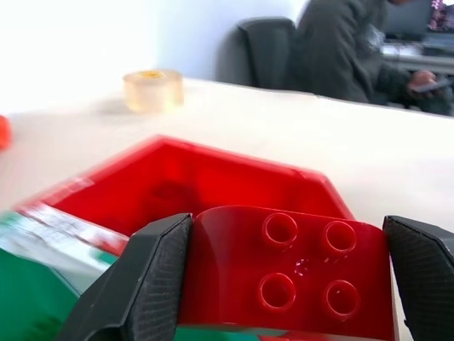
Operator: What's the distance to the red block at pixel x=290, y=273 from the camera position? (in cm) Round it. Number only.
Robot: 9
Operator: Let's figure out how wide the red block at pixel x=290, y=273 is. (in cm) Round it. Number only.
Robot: 3
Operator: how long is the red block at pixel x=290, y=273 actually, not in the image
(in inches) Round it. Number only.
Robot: 2
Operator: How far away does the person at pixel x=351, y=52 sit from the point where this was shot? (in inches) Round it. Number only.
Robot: 35
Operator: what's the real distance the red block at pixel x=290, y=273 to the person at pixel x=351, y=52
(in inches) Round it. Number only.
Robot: 37
